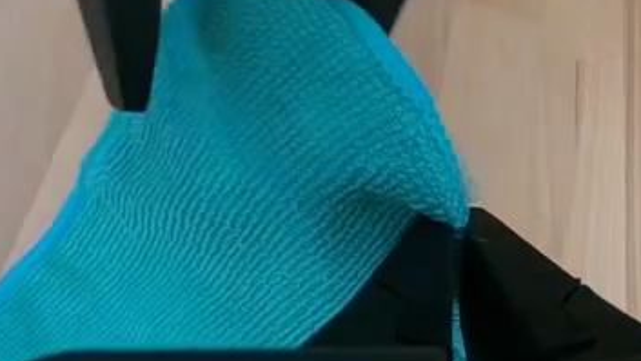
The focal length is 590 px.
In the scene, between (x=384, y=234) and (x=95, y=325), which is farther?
(x=95, y=325)

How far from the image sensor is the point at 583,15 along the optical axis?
0.944 feet

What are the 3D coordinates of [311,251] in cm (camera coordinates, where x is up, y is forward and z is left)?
(-1.4, 12.1, 0.1)

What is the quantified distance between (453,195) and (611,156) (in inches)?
7.78

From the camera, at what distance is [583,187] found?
25.4 centimetres

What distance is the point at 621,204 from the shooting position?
253 millimetres

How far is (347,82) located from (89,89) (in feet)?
0.56

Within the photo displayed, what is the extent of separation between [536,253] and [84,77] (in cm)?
21.5

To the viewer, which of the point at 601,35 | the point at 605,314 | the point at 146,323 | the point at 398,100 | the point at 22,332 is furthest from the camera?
the point at 601,35

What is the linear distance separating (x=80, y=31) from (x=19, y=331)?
0.12 metres

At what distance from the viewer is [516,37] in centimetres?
27.8

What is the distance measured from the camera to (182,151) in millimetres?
138

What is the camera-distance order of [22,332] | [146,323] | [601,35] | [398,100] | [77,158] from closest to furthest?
[398,100], [146,323], [22,332], [77,158], [601,35]

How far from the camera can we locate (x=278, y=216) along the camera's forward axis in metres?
0.12

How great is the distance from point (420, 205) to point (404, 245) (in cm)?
1.7

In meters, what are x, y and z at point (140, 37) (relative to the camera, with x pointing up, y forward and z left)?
(0.023, 0.098, 0.028)

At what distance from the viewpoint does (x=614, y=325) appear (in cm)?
6.1

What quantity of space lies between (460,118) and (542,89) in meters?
0.05

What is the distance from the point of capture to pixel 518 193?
0.25 metres

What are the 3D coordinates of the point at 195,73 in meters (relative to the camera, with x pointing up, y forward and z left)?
(0.023, 0.128, 0.026)

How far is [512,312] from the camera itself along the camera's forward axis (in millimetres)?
67

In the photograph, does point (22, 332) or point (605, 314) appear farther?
point (22, 332)

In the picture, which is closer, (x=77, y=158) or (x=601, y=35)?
(x=77, y=158)
